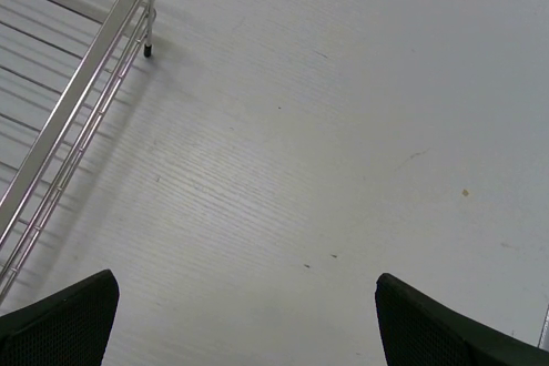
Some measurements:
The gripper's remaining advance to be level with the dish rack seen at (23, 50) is 23.1 cm.
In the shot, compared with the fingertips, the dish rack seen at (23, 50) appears higher.
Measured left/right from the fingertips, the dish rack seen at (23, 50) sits 17.7 cm to the left.
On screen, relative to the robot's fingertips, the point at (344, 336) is lower.
